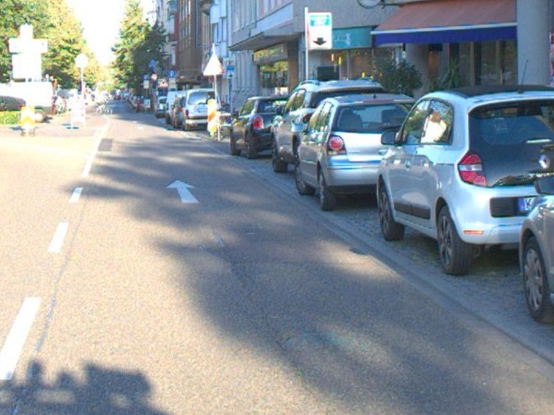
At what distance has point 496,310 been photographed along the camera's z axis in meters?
10.3

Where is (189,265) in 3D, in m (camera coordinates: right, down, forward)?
(-0.81, 0.51, 12.54)

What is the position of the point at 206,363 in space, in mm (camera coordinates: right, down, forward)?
(-417, 876, 8023)

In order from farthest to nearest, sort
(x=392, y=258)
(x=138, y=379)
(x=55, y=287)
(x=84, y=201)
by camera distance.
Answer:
(x=84, y=201), (x=392, y=258), (x=55, y=287), (x=138, y=379)

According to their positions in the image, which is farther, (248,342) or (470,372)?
(248,342)

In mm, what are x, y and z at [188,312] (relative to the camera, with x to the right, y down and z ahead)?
(-659, 733, 9979)

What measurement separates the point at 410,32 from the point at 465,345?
25636 mm

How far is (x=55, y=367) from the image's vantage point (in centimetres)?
789

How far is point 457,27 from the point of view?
107 ft

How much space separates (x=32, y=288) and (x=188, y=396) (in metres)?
4.04

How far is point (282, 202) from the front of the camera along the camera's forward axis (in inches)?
783

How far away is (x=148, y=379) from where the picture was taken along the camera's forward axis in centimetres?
759

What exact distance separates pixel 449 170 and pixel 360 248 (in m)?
2.31

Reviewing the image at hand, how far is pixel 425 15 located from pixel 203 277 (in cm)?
2383

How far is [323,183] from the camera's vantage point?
1846 cm

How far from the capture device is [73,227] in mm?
16135

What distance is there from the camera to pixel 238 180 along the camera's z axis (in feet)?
81.7

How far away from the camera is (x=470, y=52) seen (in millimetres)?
35555

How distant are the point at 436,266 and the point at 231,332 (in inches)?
154

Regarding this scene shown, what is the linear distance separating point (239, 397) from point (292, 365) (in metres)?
0.86

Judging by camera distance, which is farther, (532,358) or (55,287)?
(55,287)

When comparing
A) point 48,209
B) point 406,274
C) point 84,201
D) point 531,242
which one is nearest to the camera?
point 531,242

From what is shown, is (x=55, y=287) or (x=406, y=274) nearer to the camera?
(x=55, y=287)
